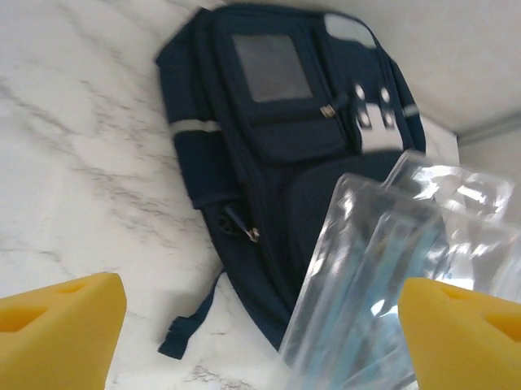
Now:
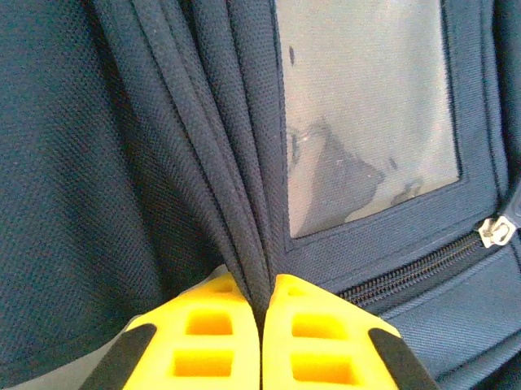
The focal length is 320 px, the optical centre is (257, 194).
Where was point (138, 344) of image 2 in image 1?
on the gripper
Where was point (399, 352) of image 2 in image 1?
on the gripper
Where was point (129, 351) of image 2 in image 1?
on the gripper
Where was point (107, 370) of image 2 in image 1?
on the gripper
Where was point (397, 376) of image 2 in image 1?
on the gripper
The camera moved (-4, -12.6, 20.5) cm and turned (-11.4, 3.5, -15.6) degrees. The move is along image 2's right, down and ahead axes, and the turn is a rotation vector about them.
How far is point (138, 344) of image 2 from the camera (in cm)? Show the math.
Same point in image 1: it moves with the camera, so can't triangulate
Estimated depth ≈ 5.8 cm
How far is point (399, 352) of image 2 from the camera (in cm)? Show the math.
Same point in image 1: it moves with the camera, so can't triangulate
Estimated depth ≈ 5.6 cm
